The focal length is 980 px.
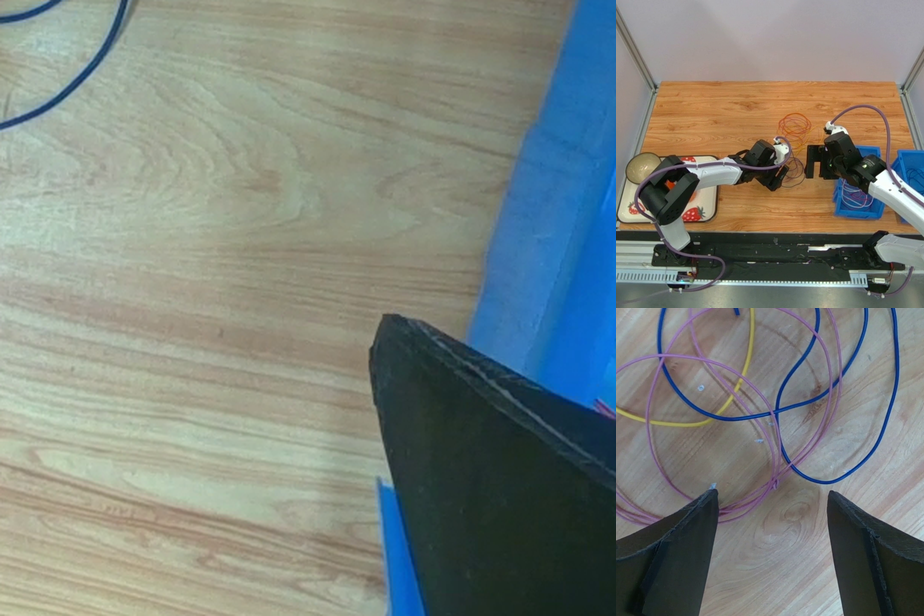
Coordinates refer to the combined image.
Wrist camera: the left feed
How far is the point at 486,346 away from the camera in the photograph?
0.867 feet

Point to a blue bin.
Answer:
(615, 117)

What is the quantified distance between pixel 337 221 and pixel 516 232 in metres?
0.046

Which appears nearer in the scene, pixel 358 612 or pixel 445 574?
pixel 445 574

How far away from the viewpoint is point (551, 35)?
0.262m

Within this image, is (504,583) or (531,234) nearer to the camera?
(504,583)

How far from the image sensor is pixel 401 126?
0.268 metres

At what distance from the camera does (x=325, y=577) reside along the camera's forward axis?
0.999ft

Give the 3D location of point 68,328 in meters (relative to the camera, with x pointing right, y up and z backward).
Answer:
(-0.071, -0.006, -0.286)

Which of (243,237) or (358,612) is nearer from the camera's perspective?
(243,237)

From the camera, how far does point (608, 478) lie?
0.302 feet

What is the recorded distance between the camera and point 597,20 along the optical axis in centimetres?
23.3

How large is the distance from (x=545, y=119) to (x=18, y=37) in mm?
141

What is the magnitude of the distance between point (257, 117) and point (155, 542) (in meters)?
0.133

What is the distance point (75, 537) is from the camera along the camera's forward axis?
30.4 cm

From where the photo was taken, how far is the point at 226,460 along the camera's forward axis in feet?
0.970

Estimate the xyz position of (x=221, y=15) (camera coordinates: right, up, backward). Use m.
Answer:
(-0.023, 0.079, -0.261)

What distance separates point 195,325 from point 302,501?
0.061m
